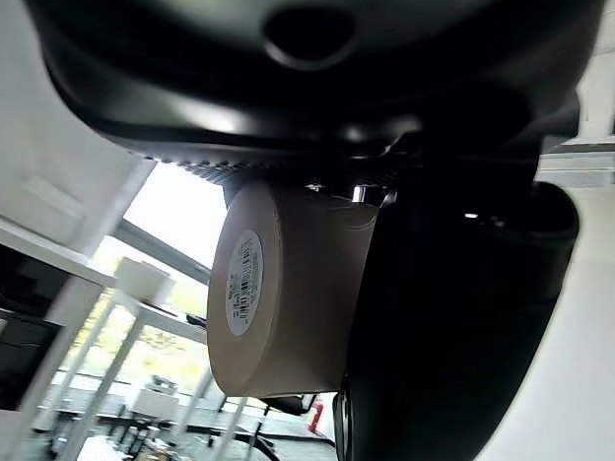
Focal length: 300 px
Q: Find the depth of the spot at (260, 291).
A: roughly 3.1 inches
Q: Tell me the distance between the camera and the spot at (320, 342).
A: roughly 3.0 inches
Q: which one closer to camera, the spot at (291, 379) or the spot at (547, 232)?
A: the spot at (547, 232)
